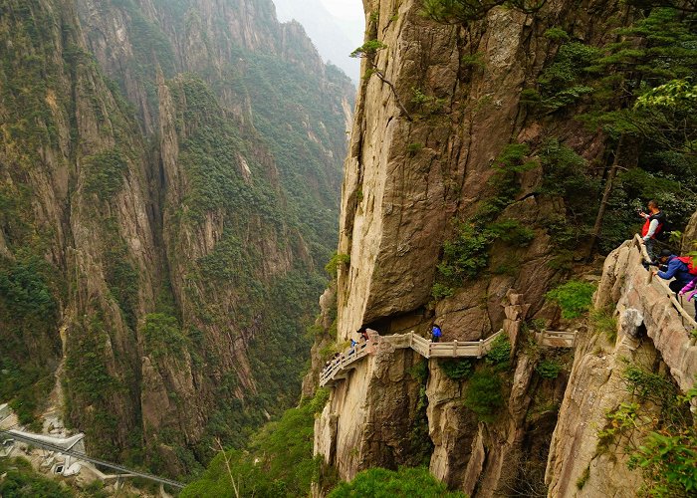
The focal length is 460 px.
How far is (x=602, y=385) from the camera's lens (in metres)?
7.16

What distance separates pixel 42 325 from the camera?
194ft

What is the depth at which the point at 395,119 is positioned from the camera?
16.0 meters

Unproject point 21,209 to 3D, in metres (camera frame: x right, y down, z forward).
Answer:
(-44.24, -5.32, 61.66)

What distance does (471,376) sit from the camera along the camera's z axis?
14.4 metres

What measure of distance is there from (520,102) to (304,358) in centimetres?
6368

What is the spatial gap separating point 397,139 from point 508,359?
8.12 metres

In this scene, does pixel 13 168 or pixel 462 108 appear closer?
pixel 462 108

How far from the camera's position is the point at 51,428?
51469mm

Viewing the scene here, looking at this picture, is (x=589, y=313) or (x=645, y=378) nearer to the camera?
(x=645, y=378)

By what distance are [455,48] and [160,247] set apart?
69.9 metres

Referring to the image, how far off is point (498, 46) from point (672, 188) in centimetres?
716

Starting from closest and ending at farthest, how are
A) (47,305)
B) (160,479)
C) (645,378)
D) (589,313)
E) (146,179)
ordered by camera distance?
(645,378)
(589,313)
(160,479)
(47,305)
(146,179)

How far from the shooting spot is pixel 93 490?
44.9m

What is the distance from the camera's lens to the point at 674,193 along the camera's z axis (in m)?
13.3

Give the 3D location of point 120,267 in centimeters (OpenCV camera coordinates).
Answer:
(-3344, 271, 6700)

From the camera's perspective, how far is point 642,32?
12430 millimetres

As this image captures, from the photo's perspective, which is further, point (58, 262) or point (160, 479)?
point (58, 262)

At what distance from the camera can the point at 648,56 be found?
13734 millimetres

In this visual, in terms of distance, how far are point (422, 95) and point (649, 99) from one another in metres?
8.92

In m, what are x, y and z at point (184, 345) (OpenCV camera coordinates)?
(-22.91, 13.44, 63.75)

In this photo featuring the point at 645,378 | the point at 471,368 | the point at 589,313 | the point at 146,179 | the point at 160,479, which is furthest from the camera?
the point at 146,179

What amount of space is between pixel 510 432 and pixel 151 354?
56150mm
